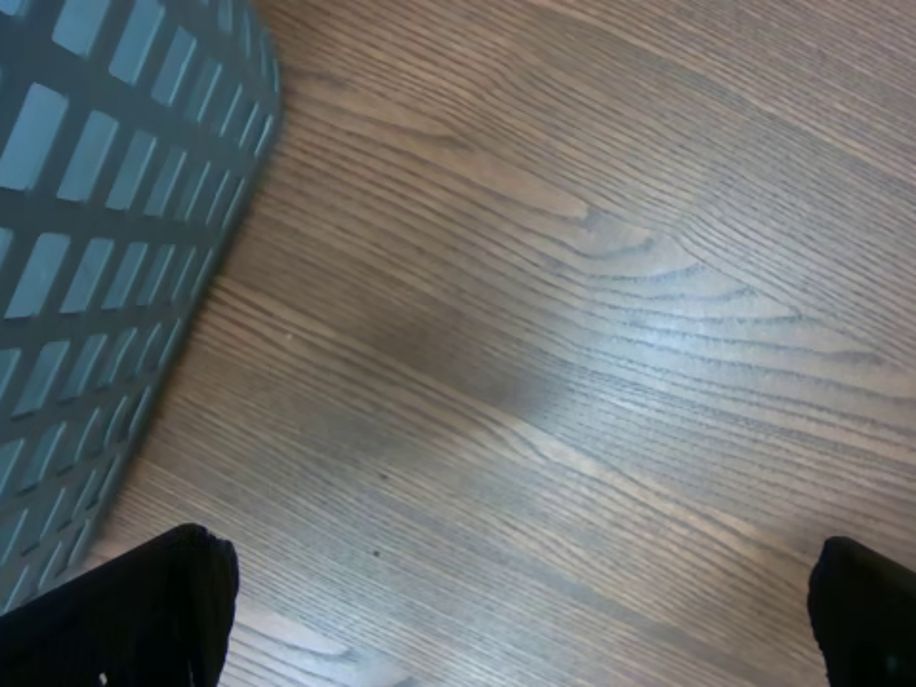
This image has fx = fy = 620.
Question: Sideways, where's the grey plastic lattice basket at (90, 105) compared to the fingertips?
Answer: left by 4.5 inches

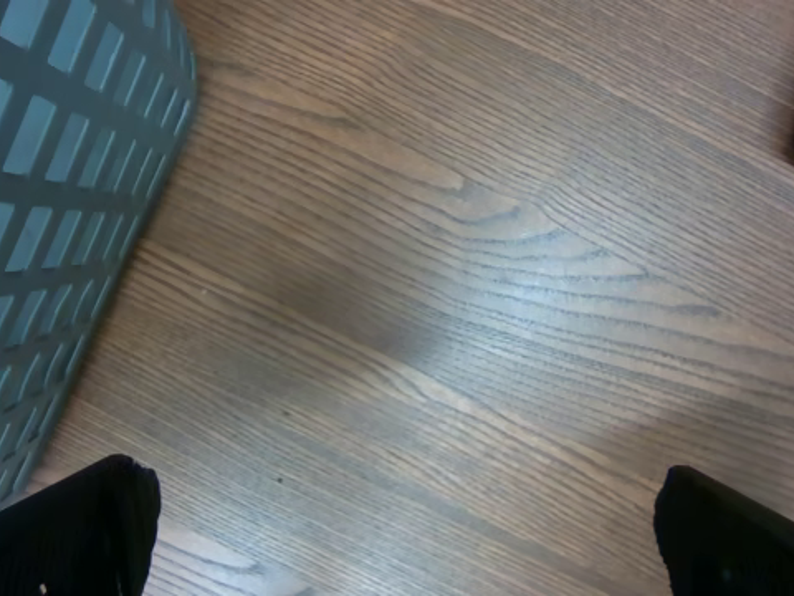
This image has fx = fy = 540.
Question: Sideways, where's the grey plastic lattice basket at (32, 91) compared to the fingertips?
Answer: left by 4.5 inches

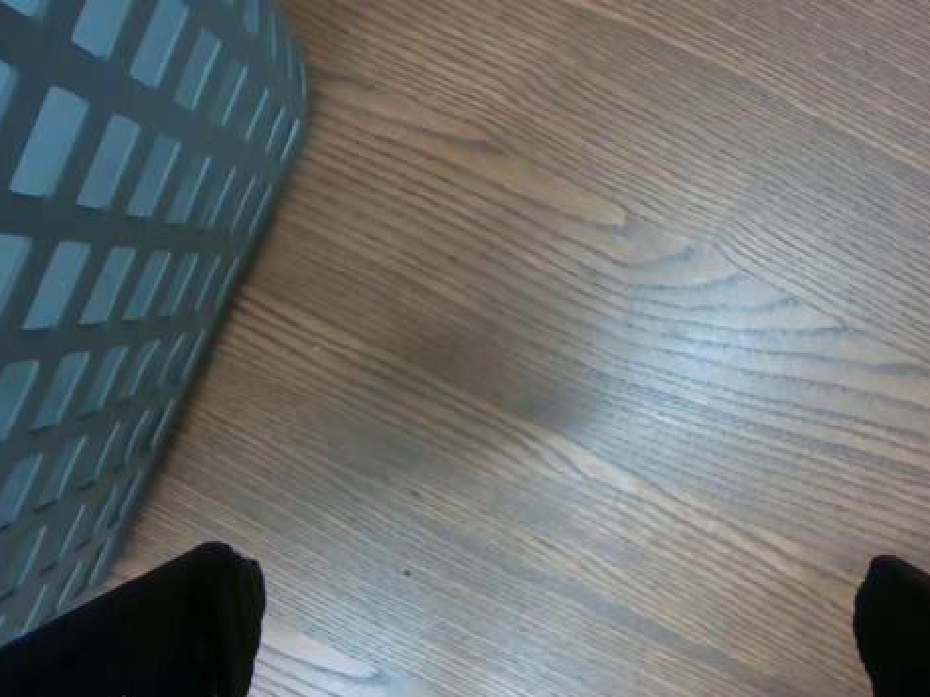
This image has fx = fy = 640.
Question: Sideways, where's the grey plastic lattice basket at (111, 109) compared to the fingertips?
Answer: left by 4.5 inches

